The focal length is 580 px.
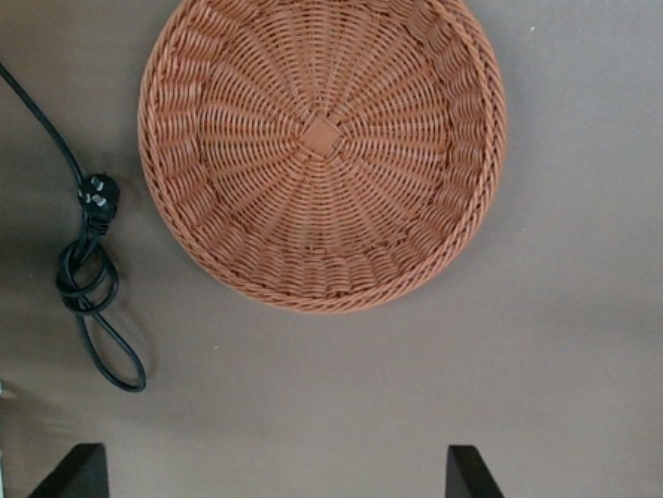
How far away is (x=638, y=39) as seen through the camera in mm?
475

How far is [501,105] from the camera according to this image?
442 millimetres

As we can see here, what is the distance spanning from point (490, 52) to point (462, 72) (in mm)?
28

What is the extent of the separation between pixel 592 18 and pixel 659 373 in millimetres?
336

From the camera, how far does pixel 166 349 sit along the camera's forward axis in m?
0.59

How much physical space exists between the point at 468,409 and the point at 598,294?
16.9 centimetres

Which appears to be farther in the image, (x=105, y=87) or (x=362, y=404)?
(x=362, y=404)

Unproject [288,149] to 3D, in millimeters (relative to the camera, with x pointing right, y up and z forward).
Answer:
(-38, 86, 506)

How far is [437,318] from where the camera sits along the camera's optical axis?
1.827 feet

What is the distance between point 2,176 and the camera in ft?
1.78

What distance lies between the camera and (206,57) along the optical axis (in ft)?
1.59

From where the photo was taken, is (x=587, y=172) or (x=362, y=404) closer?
(x=587, y=172)

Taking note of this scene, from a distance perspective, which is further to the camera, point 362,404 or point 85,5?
point 362,404

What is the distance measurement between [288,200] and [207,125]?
0.312 feet

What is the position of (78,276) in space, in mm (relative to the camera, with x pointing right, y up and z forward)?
(-250, -28, 565)

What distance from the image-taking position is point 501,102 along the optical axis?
44.1cm

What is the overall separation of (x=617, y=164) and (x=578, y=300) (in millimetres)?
128

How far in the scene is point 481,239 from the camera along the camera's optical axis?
0.53 meters

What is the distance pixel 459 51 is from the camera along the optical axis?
1.457 ft

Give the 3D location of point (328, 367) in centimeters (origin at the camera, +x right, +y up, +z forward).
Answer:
(-0.3, -12.0, 58.1)

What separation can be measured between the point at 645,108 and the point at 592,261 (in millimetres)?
138

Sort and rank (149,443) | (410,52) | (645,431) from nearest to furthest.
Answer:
(410,52) < (645,431) < (149,443)

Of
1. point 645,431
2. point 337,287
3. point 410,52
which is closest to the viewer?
point 410,52
